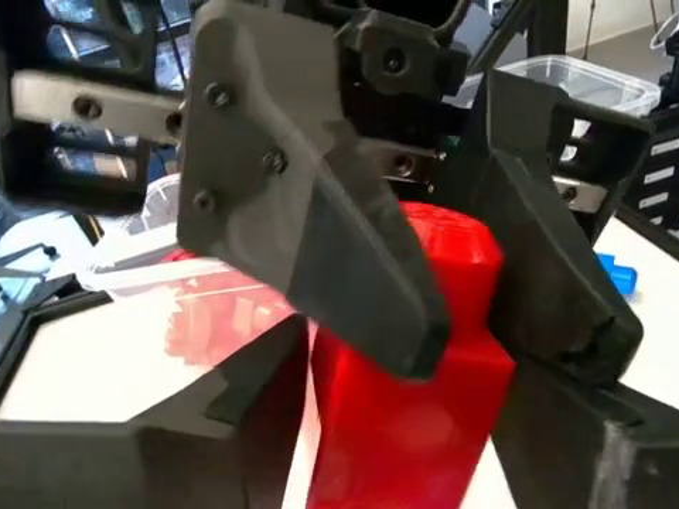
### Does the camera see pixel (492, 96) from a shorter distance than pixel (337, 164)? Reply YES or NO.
NO

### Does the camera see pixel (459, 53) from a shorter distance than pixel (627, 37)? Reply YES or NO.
YES

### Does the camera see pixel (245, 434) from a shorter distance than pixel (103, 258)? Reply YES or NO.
YES

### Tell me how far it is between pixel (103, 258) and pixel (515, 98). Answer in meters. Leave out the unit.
0.382

